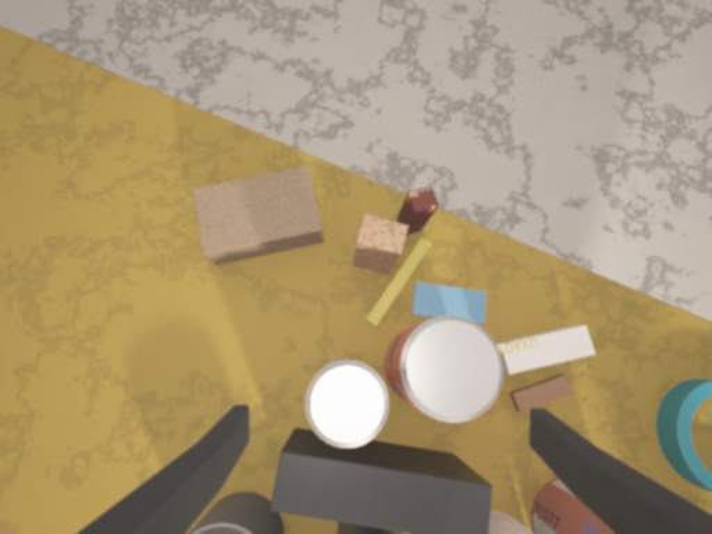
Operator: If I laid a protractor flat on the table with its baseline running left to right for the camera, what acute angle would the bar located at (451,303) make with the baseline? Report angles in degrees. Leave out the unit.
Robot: 7
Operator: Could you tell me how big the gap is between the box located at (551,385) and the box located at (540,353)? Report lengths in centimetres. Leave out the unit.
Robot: 1.5
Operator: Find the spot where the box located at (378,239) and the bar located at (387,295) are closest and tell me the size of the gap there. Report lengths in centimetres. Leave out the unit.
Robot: 0.7
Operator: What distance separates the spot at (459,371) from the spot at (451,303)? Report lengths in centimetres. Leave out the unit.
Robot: 12.5
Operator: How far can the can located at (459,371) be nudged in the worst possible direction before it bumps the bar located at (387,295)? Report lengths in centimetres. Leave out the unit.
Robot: 2.0
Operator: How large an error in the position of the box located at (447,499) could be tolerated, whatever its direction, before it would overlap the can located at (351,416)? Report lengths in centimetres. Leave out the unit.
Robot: 1.5
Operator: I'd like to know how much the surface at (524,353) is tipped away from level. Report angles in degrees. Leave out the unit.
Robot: 0
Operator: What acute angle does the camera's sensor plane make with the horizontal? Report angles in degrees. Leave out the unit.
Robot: 13
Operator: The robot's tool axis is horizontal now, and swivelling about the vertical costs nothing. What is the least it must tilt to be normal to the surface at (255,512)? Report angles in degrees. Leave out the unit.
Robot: 1
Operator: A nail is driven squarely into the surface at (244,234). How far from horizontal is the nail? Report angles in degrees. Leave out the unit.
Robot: 90
